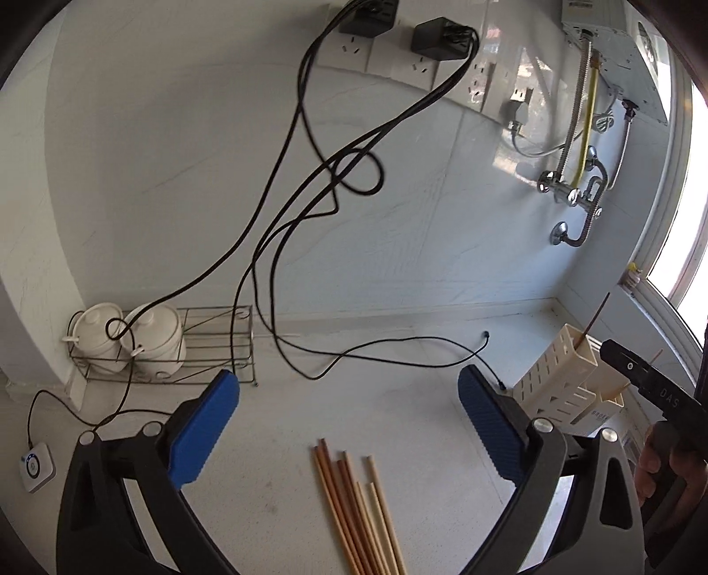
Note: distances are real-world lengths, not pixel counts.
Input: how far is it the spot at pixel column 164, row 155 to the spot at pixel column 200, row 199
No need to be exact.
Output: 0.07 m
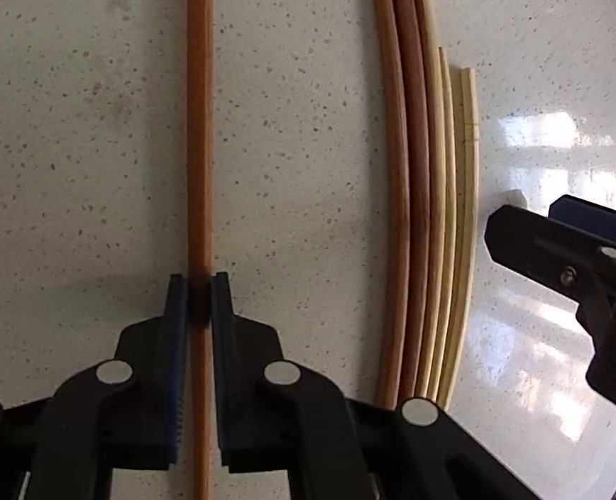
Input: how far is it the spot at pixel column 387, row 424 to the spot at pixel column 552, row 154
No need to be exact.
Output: 0.15 m
